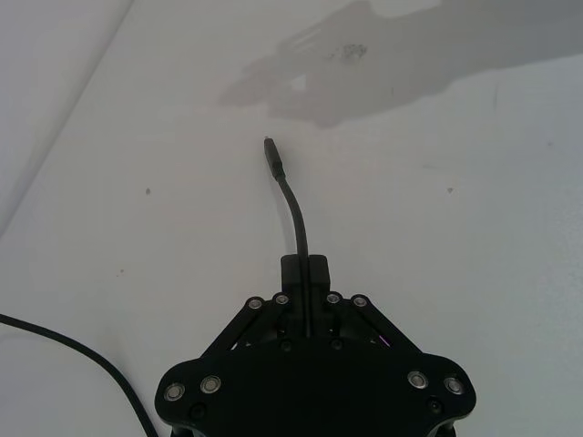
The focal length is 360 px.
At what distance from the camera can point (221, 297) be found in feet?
0.65

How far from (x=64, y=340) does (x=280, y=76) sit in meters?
0.23

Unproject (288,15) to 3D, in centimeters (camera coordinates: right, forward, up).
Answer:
(-0.2, 29.1, 16.7)

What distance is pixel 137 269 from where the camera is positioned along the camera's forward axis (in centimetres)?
22.5

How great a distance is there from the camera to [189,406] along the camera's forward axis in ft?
0.31

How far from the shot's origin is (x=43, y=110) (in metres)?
0.36

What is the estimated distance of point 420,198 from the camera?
191mm

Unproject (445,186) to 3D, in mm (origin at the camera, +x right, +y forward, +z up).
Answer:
(83, 191, 18)

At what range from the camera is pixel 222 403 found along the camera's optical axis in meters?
0.09

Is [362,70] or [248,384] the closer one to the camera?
[248,384]

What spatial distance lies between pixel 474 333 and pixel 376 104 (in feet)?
0.47

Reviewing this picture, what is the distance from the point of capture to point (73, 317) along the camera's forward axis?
0.737 ft

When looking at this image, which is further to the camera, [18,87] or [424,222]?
[18,87]

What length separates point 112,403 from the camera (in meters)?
0.19

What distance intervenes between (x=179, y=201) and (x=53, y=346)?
11.8 cm

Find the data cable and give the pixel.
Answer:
[297,209]

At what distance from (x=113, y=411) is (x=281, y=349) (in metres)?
0.14

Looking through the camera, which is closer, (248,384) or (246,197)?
(248,384)
